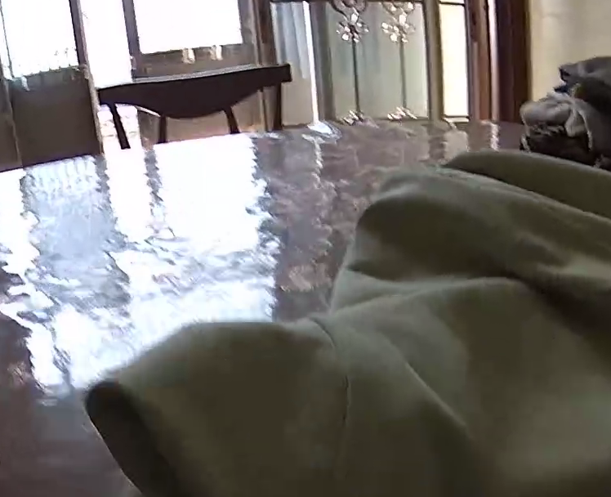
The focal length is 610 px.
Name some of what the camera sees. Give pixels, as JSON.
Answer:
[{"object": "pale green garment", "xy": [504, 349]}, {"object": "glossy dark table", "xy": [112, 235]}]

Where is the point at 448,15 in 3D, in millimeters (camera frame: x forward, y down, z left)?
(2693, -1104, -694)

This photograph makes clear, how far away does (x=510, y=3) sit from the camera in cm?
263.1

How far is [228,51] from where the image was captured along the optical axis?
255.3 cm

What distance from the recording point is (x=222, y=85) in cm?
142.0

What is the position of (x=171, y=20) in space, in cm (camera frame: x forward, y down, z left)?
(247.5, -99.8, 53.3)

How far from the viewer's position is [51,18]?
236.3 cm

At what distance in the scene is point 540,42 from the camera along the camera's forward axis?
2.599 metres

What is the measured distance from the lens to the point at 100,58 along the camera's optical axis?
2.448 meters

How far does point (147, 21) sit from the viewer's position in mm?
2452

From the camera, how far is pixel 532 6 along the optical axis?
2600 mm
